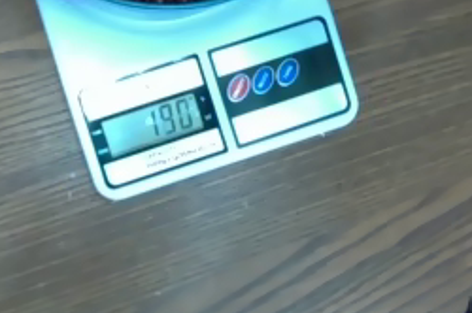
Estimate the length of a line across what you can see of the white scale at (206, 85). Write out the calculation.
Physical size ≈ 15.2 cm
Opposite edges: (63, 82), (327, 1)
Size in pixels = √((327 − 63)² + (82 − 1)²) = 276 px
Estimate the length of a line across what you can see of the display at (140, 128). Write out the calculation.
Physical size ≈ 5.3 cm
Opposite edges: (106, 139), (199, 110)
Size in pixels = √((199 − 106)² + (139 − 110)²) = 97 px
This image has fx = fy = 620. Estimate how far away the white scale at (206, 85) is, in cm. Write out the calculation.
Distance = focal length × physical size / size in pixels = 620 × 15.2 / 276 = 34.1 cm
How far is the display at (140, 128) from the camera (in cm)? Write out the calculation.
Distance = focal length × physical size / size in pixels = 620 × 5.3 / 97 = 33.9 cm
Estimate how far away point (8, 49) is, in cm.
35.1
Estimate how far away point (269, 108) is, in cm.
33.9
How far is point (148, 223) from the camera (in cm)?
34.5
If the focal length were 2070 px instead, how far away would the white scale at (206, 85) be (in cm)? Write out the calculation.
Distance = focal length × physical size / size in pixels = 2070 × 15.2 / 276 = 114.0 cm
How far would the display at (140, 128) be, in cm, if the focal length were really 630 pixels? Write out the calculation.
Distance = focal length × physical size / size in pixels = 630 × 5.3 / 97 = 34.4 cm
